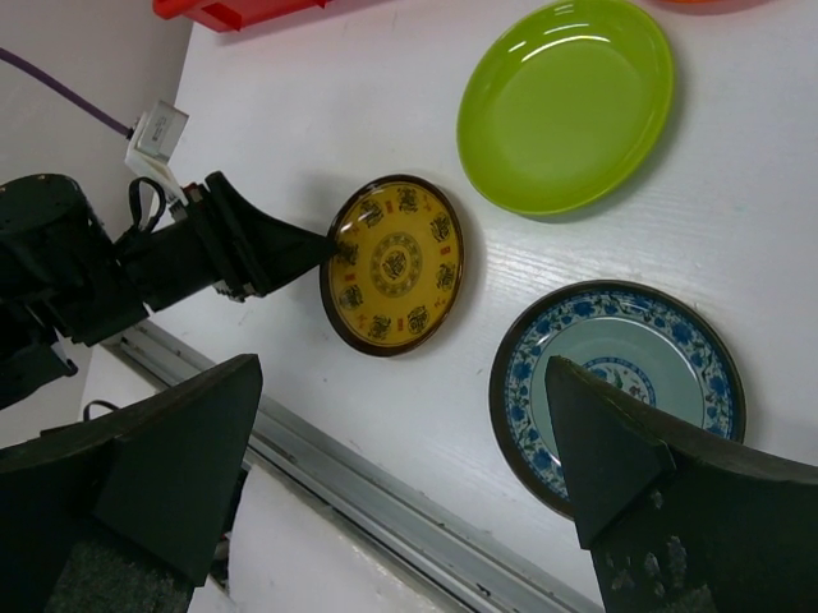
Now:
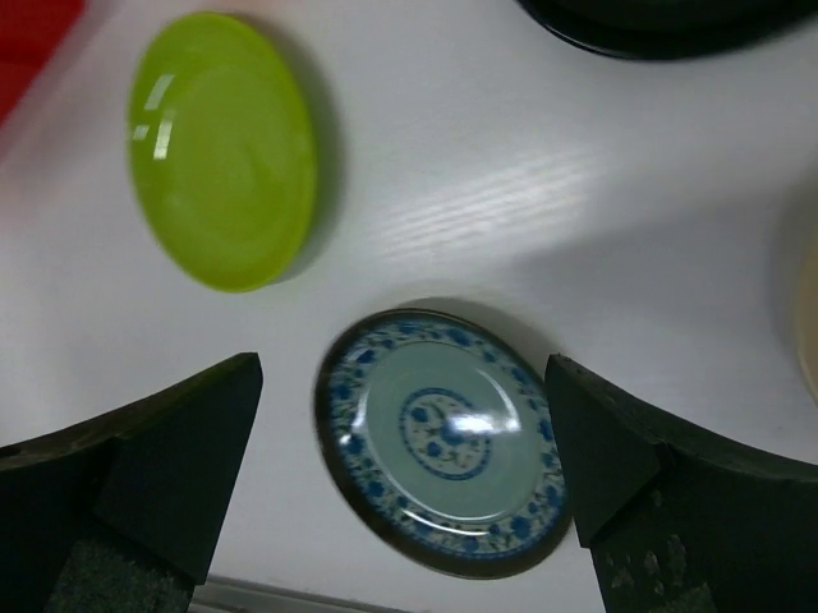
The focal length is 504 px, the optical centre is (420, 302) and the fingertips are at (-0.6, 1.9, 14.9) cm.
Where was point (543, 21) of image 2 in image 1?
out of view
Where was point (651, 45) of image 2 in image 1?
out of view
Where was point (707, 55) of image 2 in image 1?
out of view
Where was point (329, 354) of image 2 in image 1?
[557, 293]
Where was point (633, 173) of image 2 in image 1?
out of view
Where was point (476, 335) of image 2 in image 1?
[702, 337]
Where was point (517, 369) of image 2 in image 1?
[719, 379]
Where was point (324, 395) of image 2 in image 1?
[528, 321]
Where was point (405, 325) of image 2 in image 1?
[641, 302]
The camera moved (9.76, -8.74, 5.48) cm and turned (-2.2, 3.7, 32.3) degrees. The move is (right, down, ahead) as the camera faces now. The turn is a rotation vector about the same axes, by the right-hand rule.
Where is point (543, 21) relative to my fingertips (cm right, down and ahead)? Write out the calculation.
Same point in image 1: out of view, so can't triangulate
Estimated depth ≈ 18.0 cm
Right of the camera ≈ 4.5 cm
Down from the camera ≈ -10.2 cm
From the fingertips = (right, down, depth) - fingertips = (4.5, -10.2, 18.0) - (-0.6, 1.9, 14.9) = (5.1, -12.1, 3.1) cm
Between the fingers? no
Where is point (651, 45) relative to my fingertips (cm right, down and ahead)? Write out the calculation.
Same point in image 1: out of view, so can't triangulate
Estimated depth ≈ 16.6 cm
Right of the camera ≈ 7.7 cm
Down from the camera ≈ -8.6 cm
From the fingertips = (right, down, depth) - fingertips = (7.7, -8.6, 16.6) - (-0.6, 1.9, 14.9) = (8.3, -10.5, 1.7) cm
Between the fingers? no
